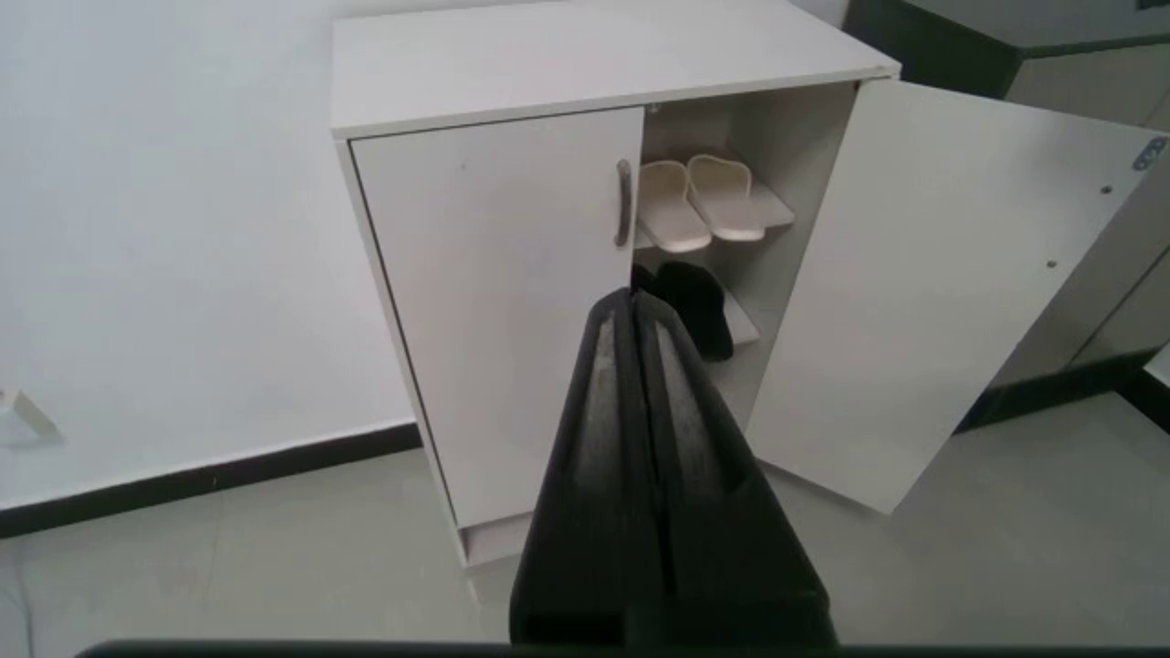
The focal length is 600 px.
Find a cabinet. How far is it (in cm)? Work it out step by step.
Pixel: (547, 53)
Opposite edges: (383, 295), (1121, 202)
Span in pixels = √((1121 - 383)² + (295 - 202)²) = 744 px
Actual span ≈ 76.6 cm
Distance = focal length · actual span / span in pixels = 600 · 76.6 / 744 = 61.8 cm
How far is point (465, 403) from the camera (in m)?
0.797
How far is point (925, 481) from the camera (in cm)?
130.1
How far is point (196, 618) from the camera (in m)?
1.083
